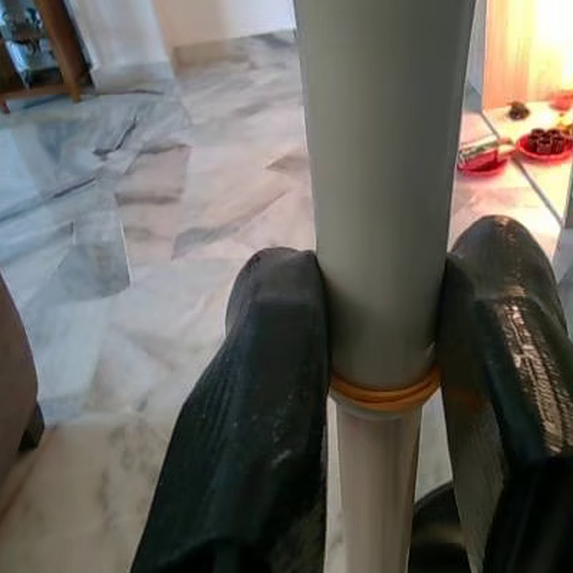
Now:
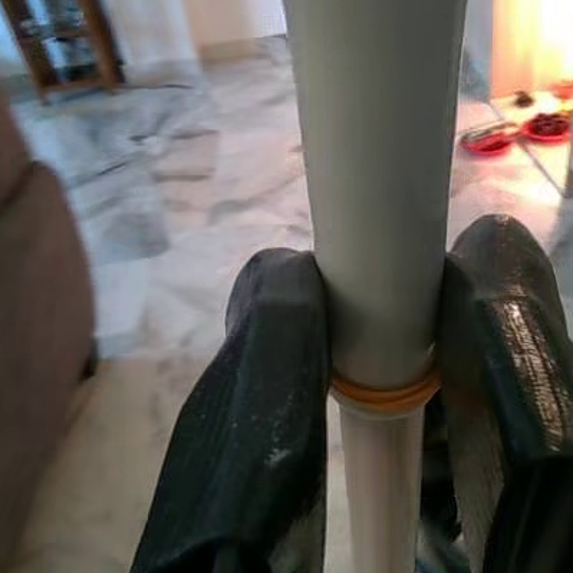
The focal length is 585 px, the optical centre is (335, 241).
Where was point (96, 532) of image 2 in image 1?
out of view
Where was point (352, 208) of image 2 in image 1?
moved
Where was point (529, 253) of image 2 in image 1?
on the gripper
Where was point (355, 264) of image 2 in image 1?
moved
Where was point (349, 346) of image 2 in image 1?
on the gripper
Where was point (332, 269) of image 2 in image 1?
on the gripper
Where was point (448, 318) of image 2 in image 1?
on the gripper
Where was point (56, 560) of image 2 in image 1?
out of view
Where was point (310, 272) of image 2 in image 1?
on the gripper
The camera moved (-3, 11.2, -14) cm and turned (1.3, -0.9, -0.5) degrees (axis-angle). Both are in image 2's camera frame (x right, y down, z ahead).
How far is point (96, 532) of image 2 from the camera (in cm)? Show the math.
Same point in image 1: out of view, so can't triangulate
Depth by eye ≈ 86.6 cm
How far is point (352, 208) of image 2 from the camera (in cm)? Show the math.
Same point in image 1: it moved, so can't triangulate
Depth by eye ≈ 8.0 cm
